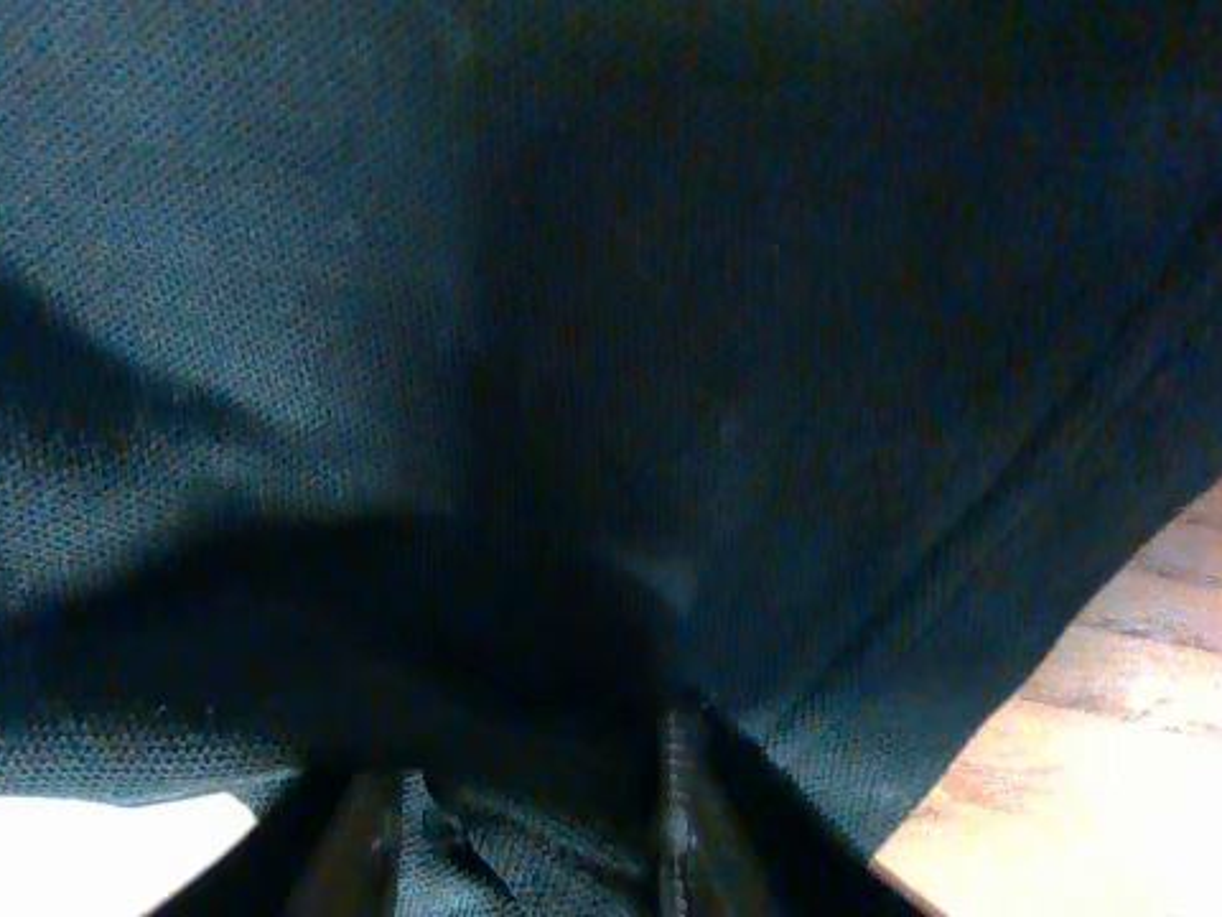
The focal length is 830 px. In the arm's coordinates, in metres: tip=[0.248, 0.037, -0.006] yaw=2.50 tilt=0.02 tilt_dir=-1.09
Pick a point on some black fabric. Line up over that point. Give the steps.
Black fabric: pixel (385, 373)
Going straight down, the gripper lands at: (525, 758)
Error right in the picture: about -0.014 m
Error up in the picture: about 0.044 m
Picture right, in the arm's axes = (cos(yaw), sin(yaw)) = (cos(2.50), sin(2.50)) = (-0.801, 0.598)
Picture up, in the arm's axes = (-sin(yaw), cos(yaw)) = (-0.598, -0.801)
Move = error right * picture right + error up * picture up = -0.014 * (-0.801, 0.598) + 0.044 * (-0.598, -0.801) = (-0.015, -0.044) m
Goal = tip + move = (0.248, 0.037) + (-0.015, -0.044) = (0.233, -0.007) m
Length of the move = sqrt((-0.015)^2 + (-0.044)^2) = 0.046 m
Lined up already (within 0.02 m)? 0.046 >= 0.02, so no
